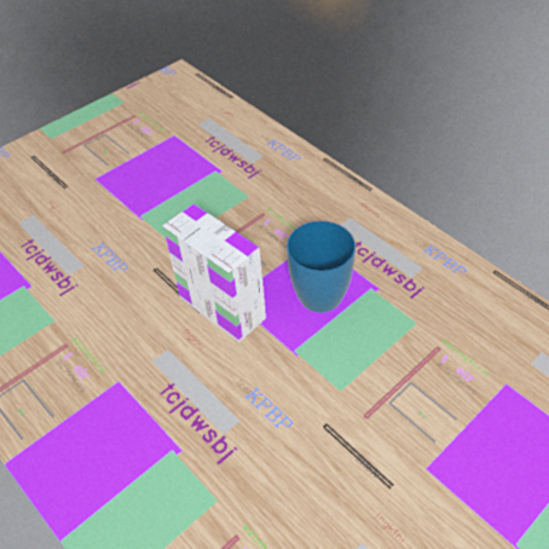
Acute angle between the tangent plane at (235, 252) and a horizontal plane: 0 deg
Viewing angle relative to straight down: 40 deg
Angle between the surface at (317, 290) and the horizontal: 85 deg
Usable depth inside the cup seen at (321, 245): 76 mm
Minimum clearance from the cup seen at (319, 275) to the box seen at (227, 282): 31 mm
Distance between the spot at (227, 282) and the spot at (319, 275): 89 mm
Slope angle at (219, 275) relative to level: 90 deg
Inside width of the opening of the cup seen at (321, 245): 65 mm
